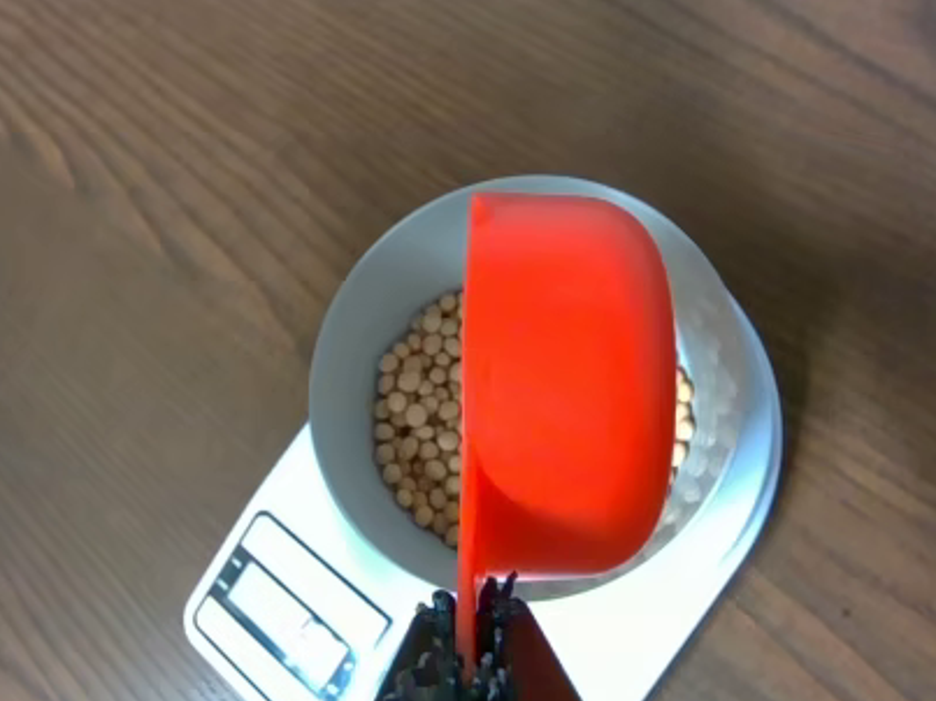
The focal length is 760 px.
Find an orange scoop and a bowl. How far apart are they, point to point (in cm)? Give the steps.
Orange scoop: at (567, 316), depth ≈ 9.3 cm
Bowl: at (407, 270), depth ≈ 23.6 cm
Difference in the image plane ≈ 4.1 cm
Depth difference = 23.6 − 9.3 = 14.3 cm
Distance = √(difference in the image plane² + depth difference²) = √(4.1² + 14.3²) = 14.9 cm
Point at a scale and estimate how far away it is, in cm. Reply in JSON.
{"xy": [300, 609], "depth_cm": 27.5}
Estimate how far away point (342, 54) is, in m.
0.35
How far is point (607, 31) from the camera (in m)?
0.31
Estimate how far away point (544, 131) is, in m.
0.31
